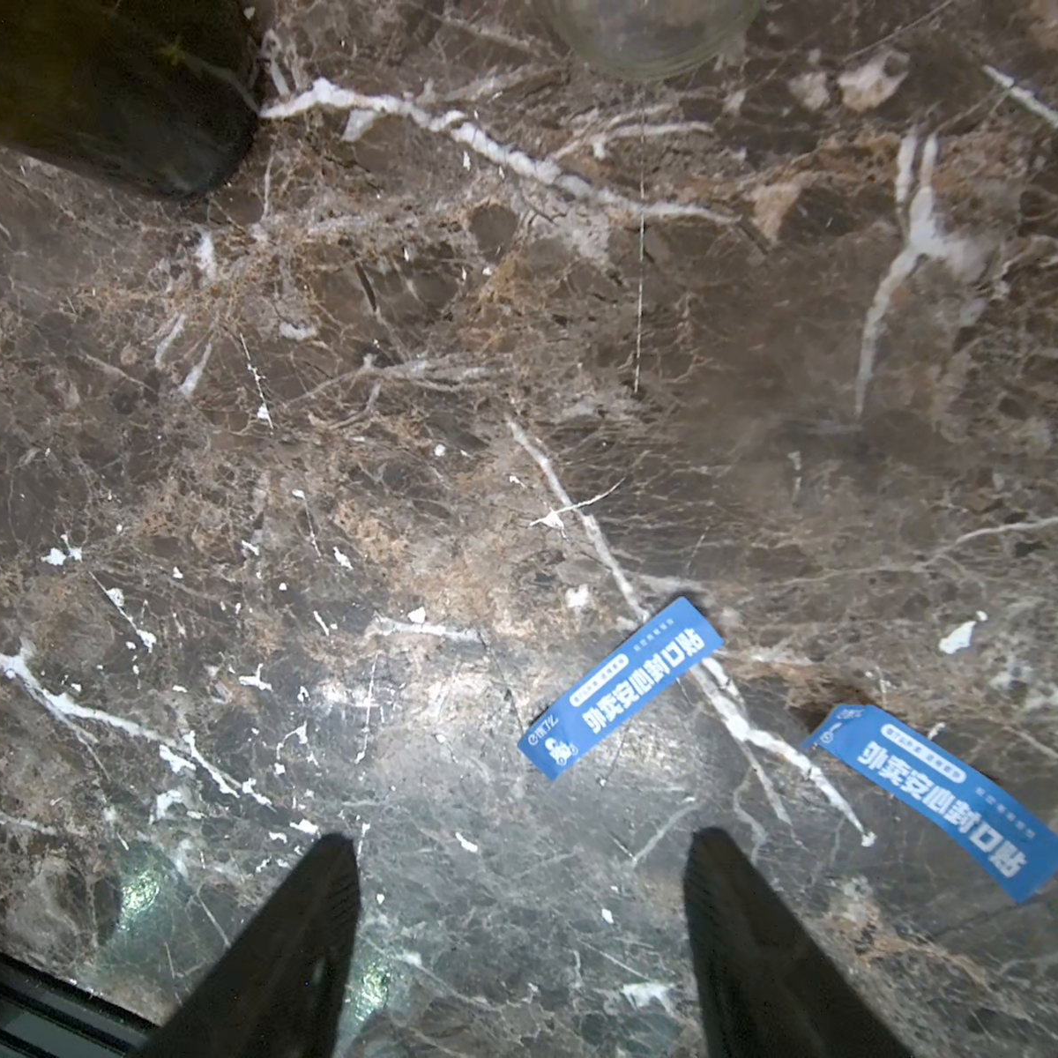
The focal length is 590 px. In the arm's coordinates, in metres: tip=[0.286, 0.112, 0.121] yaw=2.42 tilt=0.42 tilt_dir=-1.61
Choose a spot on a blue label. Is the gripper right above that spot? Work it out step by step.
Blue label: pixel (674, 641)
Going straight down, the gripper lands at: (613, 639)
Error right in the picture: about 0.020 m
Error up in the picture: about 0.002 m
Picture right, in the arm's axes = (cos(yaw), sin(yaw)) = (cos(2.42), sin(2.42)) = (-0.751, 0.661)
Picture up, in the arm's axes = (-sin(yaw), cos(yaw)) = (-0.661, -0.751)
Move = error right * picture right + error up * picture up = 0.020 * (-0.751, 0.661) + 0.002 * (-0.661, -0.751) = (-0.016, 0.012) m
New position = tip + move = (0.286, 0.112) + (-0.016, 0.012) = (0.270, 0.124) m
Length of the move = sqrt((-0.016)^2 + 0.012^2) = 0.02000 m
Lined up (within 0.02 m)? 0.02000 >= 0.02, so no
